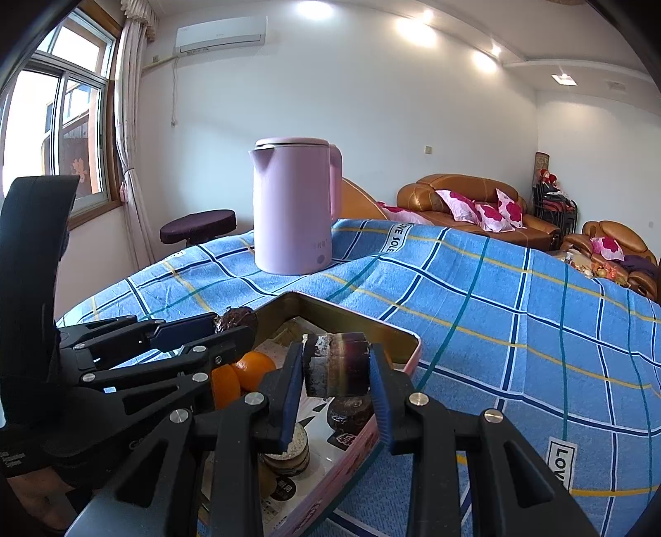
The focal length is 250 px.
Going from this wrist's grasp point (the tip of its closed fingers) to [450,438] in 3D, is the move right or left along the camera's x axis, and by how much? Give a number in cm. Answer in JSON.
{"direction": "right", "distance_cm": 3.2}

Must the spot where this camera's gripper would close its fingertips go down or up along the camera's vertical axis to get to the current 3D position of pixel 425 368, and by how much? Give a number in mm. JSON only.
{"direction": "down", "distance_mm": 43}

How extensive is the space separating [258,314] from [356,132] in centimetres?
232.7

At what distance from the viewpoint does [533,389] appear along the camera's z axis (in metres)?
0.171

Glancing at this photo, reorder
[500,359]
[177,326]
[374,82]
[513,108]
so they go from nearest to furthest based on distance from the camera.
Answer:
[177,326], [500,359], [374,82], [513,108]

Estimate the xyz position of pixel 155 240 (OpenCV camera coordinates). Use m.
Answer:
(-1.448, -0.359, 1.667)

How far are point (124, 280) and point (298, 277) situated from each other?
0.313 m

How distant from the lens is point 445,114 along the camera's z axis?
216.3 centimetres

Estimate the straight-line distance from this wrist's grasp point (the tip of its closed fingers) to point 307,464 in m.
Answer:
0.085

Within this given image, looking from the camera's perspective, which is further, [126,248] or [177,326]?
[126,248]

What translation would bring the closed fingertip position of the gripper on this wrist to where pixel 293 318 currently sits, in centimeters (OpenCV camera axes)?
(-4.6, 0.1, 14.9)

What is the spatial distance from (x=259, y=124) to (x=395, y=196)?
149.7cm

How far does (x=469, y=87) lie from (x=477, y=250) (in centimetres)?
323.3

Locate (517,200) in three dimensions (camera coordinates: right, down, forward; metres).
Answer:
(2.430, -1.105, 2.579)

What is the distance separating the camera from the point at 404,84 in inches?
75.32

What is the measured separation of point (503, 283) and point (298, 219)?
323 mm

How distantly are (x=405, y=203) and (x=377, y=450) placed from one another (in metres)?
2.412

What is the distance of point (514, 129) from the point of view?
8.036ft

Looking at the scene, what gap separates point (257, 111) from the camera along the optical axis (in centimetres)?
170.6

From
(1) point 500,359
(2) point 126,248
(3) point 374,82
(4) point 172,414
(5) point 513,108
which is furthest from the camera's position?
(5) point 513,108

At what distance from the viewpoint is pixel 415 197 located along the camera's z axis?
220.9cm

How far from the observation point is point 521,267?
0.317m

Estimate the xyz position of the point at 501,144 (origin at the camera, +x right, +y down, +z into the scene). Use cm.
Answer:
(228.4, -190.6, 249.7)

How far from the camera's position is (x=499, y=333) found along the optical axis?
0.253 meters

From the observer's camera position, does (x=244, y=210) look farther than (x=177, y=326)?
Yes

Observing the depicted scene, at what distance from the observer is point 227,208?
1.985 metres

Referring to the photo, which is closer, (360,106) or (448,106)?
(360,106)
